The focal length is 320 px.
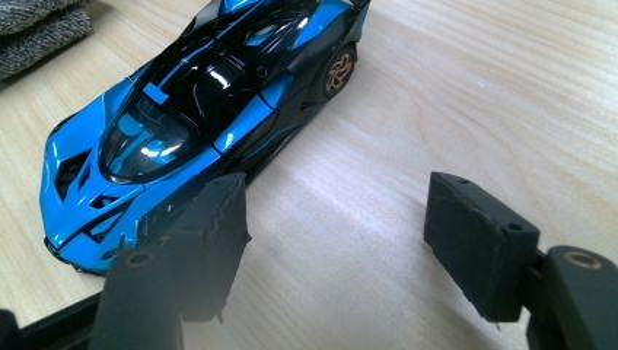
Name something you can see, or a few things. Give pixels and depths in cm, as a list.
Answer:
- car (197,110): 10.9 cm

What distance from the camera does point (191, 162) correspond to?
107 millimetres

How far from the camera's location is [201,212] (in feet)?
0.234

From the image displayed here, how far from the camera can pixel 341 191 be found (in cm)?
11.9

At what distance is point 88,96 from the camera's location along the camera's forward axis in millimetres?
160

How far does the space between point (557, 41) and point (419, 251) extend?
11.4 cm

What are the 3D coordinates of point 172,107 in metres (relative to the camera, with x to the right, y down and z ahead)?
(-0.047, -0.024, 0.110)

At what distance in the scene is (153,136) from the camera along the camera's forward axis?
0.110m

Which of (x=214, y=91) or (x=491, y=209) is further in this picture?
(x=214, y=91)

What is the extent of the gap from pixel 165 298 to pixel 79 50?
18.8 centimetres

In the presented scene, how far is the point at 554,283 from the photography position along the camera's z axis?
2.21 inches

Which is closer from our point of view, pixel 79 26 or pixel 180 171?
pixel 180 171

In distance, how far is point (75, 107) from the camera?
158 mm

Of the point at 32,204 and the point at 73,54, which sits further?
the point at 73,54

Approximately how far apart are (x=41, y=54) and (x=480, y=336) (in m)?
0.241

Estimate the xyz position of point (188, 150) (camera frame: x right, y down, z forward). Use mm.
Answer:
(-41, -8, 108)

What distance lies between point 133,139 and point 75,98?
81mm

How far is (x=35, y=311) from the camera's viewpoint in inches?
4.53
